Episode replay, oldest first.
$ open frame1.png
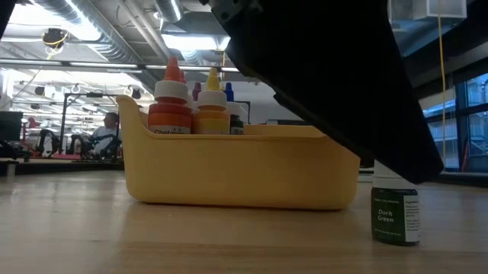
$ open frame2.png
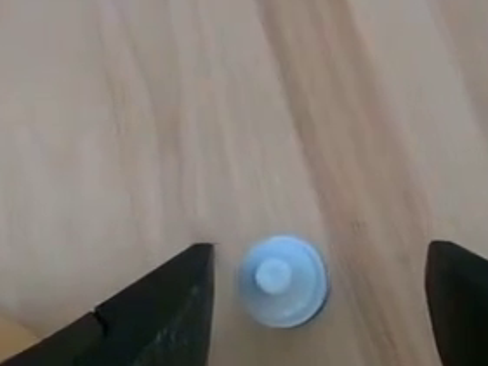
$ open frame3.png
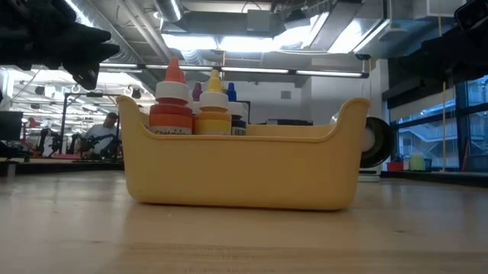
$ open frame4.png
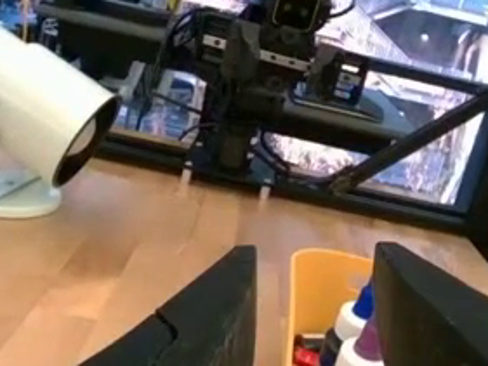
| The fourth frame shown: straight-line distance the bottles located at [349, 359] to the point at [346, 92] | 394 mm |
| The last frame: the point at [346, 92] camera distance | 612 mm |
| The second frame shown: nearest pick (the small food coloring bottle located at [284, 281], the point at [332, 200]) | the small food coloring bottle located at [284, 281] |
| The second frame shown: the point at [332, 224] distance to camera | 144 mm |
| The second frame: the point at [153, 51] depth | 162 mm |
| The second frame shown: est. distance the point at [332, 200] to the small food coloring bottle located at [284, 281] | 50 mm |
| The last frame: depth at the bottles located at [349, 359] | 270 mm |
